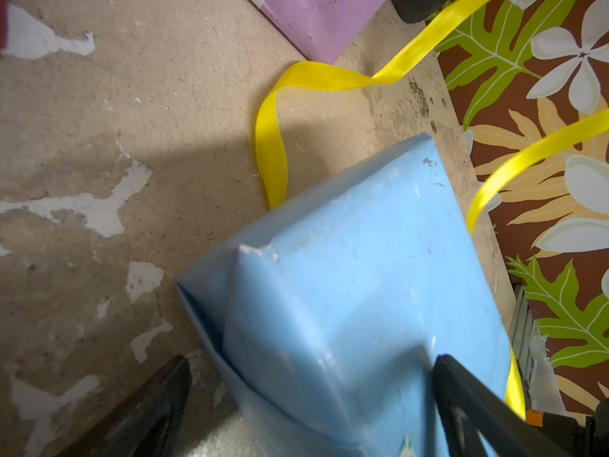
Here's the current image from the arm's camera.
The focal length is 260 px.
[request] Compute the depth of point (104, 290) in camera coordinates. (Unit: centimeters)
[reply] about 10.1 cm
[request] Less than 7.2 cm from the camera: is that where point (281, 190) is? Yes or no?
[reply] no
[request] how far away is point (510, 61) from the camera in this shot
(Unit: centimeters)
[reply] about 43.9 cm
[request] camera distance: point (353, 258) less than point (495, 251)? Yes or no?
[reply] yes
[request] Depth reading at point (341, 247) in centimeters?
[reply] about 8.4 cm
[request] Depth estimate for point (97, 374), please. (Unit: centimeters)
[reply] about 9.5 cm
